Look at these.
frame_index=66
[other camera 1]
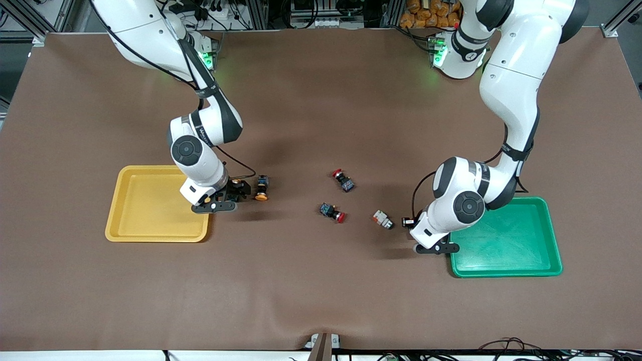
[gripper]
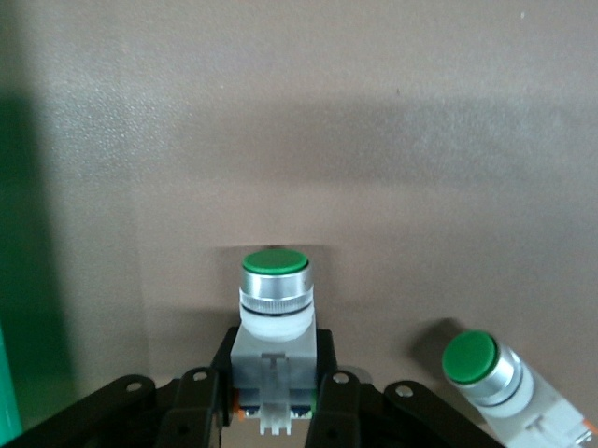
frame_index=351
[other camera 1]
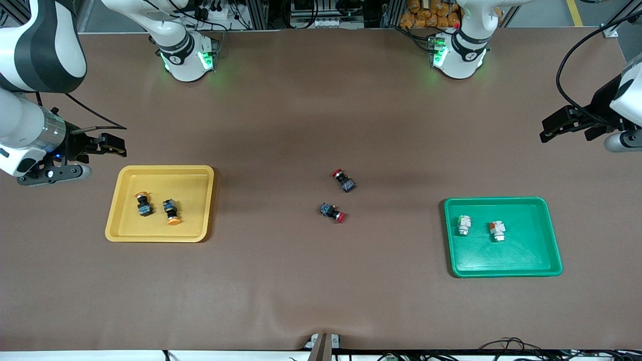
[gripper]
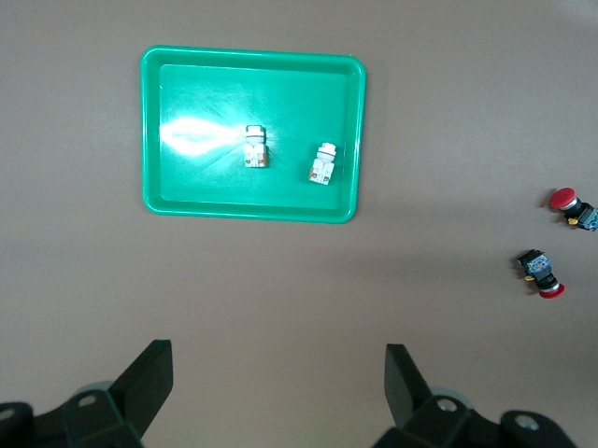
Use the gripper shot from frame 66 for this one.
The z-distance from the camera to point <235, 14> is 127mm.
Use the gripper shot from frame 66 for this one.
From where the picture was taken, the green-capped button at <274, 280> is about 127mm away.
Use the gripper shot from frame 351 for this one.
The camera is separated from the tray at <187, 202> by 593mm.
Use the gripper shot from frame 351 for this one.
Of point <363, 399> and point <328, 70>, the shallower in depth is point <328, 70>.
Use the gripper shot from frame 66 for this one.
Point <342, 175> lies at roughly 144mm from the camera.
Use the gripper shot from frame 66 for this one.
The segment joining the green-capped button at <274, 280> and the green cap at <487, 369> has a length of 93mm.
